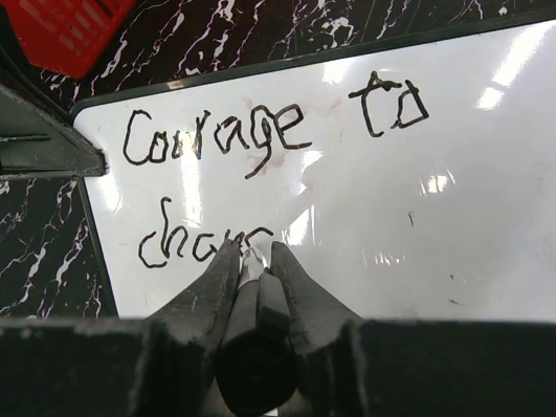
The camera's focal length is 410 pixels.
Depth reading at pixel 0,89?
1: 216 millimetres
2: 412 millimetres
3: 113 millimetres
4: 59 millimetres
1: 216 millimetres
Need to know the nearer one: pixel 210,196 or the whiteboard seen at 447,207.
1: the whiteboard seen at 447,207
2: pixel 210,196
1: the whiteboard seen at 447,207
Which one is farther, camera-wise: pixel 377,272 or pixel 123,8?
1: pixel 123,8
2: pixel 377,272
1: pixel 123,8
